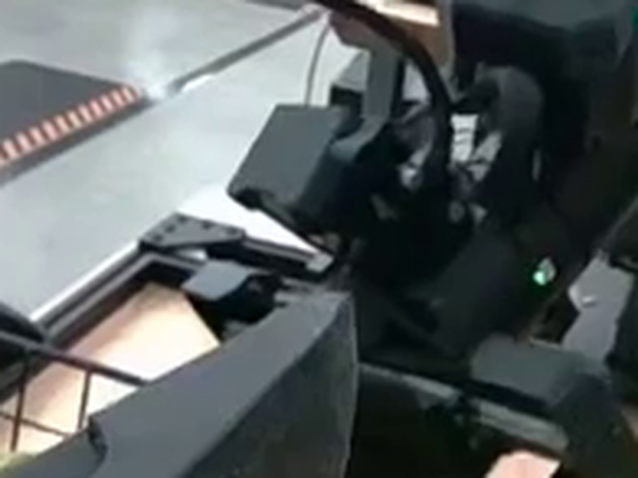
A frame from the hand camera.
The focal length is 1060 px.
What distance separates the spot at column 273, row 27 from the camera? 454.1 cm.
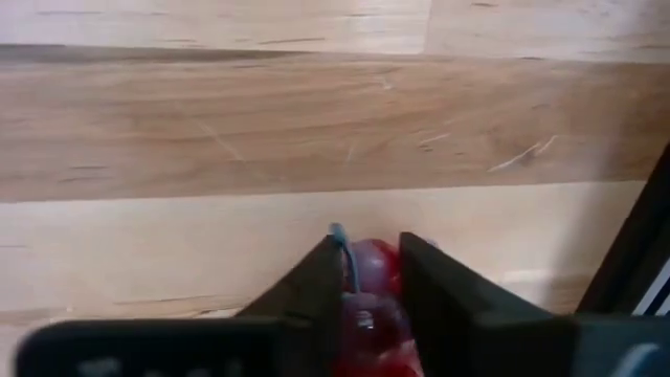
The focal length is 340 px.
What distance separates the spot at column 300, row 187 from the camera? 11.9 cm.
